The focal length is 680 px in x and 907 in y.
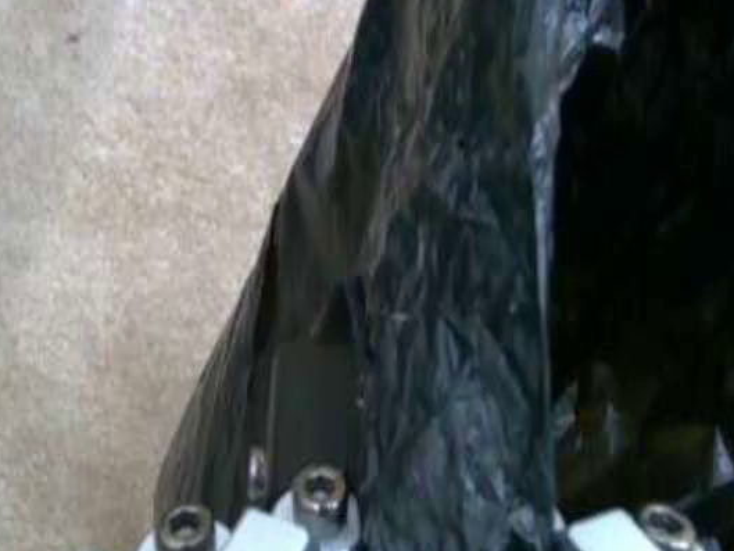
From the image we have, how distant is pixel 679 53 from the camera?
0.203 metres

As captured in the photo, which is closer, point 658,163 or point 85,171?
point 658,163

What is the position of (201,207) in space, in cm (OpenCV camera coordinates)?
(-14.0, -4.3, 56.8)

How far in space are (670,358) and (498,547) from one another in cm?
18.0

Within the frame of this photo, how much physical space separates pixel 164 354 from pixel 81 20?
25.2 cm

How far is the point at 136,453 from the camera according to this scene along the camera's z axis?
45.1 cm

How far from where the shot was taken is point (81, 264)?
0.489 m

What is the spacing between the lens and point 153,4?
63.9 centimetres

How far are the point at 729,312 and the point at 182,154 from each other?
17.81 inches

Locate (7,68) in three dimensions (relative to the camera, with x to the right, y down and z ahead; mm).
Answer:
(-287, -124, 527)

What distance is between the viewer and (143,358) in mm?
484

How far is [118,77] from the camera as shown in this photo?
0.582 meters

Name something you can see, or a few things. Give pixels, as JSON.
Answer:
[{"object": "black liner", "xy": [454, 389]}]

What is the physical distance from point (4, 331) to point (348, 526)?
0.423 meters

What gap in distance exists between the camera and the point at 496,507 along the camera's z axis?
86 mm

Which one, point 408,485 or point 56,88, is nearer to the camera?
point 408,485

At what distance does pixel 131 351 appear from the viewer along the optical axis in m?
0.481

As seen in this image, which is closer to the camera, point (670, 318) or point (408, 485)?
point (408, 485)
